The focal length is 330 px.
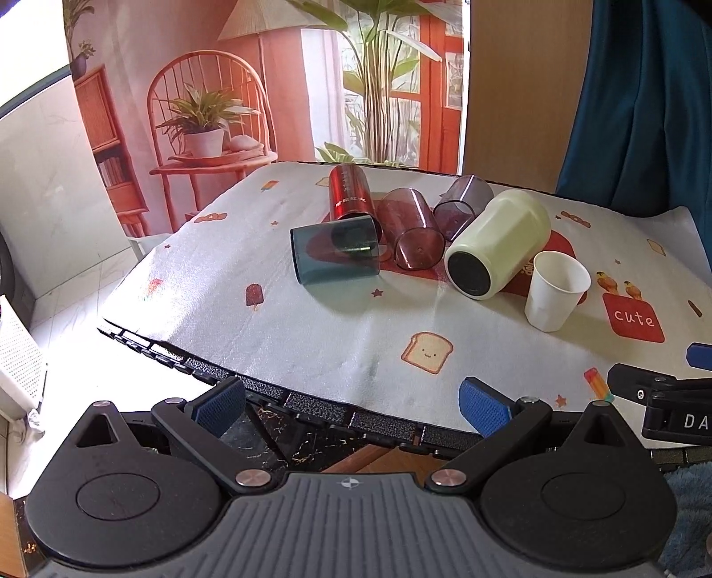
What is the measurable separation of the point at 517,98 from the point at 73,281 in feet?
6.298

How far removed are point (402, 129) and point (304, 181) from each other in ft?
1.039

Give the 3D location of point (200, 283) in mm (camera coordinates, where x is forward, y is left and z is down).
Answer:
(379, 188, -21)

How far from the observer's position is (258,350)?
1.002 ft

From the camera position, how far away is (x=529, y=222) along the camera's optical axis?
320 millimetres

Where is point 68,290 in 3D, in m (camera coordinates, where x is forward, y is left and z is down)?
(1.192, 1.412, -0.054)

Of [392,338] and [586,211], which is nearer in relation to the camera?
[392,338]

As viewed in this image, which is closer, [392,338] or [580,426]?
[580,426]

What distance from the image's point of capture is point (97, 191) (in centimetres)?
113.4

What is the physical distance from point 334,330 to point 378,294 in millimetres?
65

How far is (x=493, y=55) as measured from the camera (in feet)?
1.685

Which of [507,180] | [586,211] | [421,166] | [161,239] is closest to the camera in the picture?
[586,211]

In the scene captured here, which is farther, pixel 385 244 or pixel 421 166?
pixel 421 166

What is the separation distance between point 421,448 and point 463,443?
0.111ft

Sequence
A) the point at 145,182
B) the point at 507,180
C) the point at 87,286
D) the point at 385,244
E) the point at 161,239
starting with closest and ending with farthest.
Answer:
the point at 385,244 → the point at 507,180 → the point at 145,182 → the point at 161,239 → the point at 87,286

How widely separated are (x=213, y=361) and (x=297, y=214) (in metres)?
0.273

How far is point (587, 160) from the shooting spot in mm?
462

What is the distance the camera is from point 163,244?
0.456 meters

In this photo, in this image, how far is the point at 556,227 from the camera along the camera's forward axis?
44.4cm

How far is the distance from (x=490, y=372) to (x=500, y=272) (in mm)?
97

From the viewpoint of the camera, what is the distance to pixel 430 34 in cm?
54.7

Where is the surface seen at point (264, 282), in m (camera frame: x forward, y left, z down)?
(0.373, 0.103, -0.021)

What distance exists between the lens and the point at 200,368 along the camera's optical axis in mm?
293
